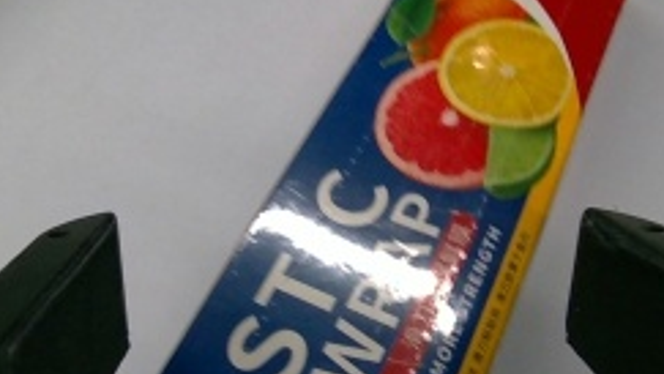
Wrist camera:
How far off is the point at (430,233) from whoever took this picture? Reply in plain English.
The point at (430,233) appears at a camera distance of 11.1 centimetres.
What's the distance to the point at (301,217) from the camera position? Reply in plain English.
Relative to the camera, the point at (301,217) sits at a depth of 11.2 centimetres.
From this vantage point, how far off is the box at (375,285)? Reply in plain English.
Relative to the camera, the box at (375,285) sits at a depth of 10.6 centimetres.
